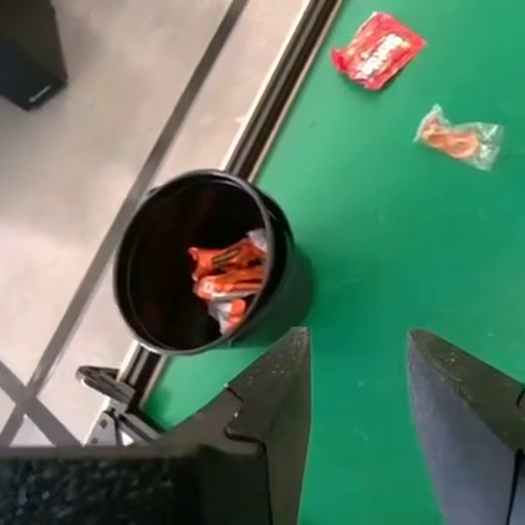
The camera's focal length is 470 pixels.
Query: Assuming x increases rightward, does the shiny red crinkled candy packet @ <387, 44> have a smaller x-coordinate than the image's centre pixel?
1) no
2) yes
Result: 1)
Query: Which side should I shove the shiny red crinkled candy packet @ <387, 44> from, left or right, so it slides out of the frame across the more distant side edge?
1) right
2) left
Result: 1)
